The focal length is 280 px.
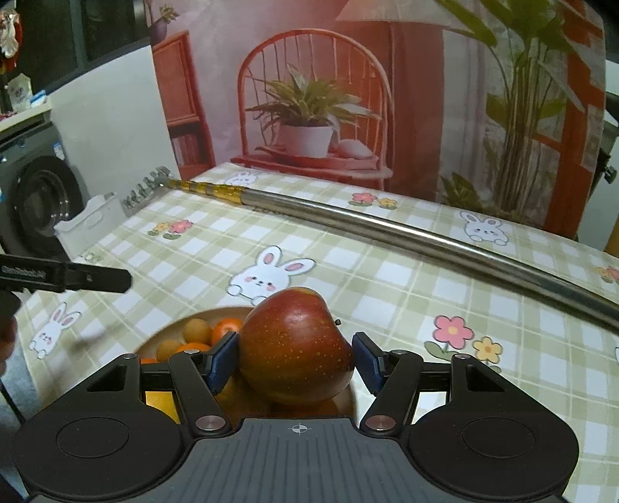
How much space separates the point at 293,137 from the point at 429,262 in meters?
0.537

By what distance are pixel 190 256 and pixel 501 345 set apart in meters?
0.390

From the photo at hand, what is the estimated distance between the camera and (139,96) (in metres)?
1.035

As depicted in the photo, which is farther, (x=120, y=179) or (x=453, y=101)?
(x=120, y=179)

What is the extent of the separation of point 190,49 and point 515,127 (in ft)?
2.853

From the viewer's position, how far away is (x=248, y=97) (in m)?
0.675

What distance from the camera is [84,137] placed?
1.084 m

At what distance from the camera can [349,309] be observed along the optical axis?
11.15 inches

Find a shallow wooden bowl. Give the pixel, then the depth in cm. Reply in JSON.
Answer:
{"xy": [170, 331], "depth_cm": 24.8}

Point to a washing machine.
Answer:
[43, 197]

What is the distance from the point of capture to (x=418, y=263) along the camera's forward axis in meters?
0.323

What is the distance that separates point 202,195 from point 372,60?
46.5 centimetres

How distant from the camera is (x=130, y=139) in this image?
3.771ft

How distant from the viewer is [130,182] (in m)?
1.268

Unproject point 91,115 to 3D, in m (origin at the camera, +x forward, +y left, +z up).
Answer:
(1.028, 1.042, 0.780)

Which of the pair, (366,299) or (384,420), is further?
(366,299)

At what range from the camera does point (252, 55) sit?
0.584 meters

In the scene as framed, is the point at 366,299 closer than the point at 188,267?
Yes

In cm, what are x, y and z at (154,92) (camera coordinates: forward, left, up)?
(104.0, 66.5, 82.5)
